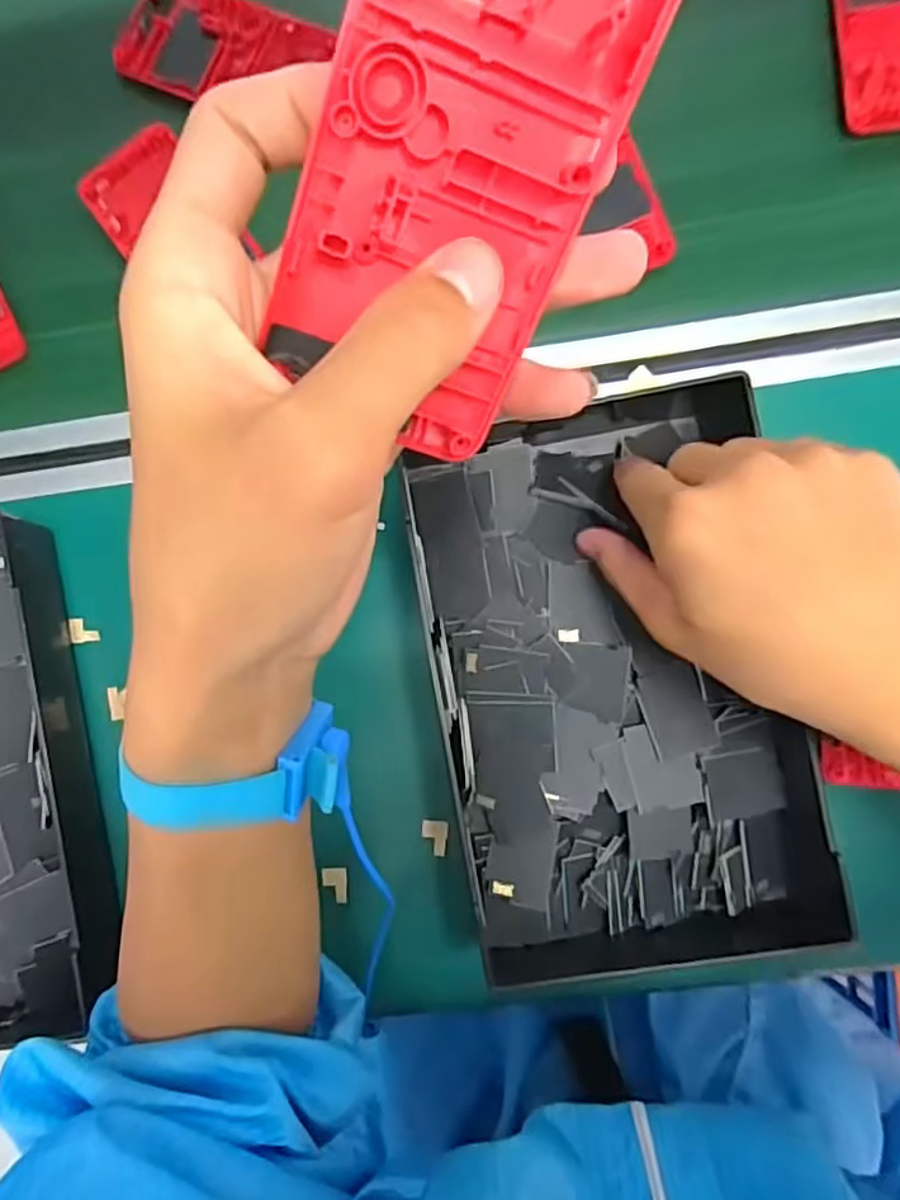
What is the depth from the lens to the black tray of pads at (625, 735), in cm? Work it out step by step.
Opposite edges: (598, 401), (695, 964)
True size parallel to the image plane ≈ 27.7 cm
Size in pixels = √((695 − 598)² + (964 − 401)²) = 571 px
Focal length ≈ 730 px
Depth = focal length × true size ÷ size in pixels = 730 × 27.7 ÷ 571 = 35.4 cm
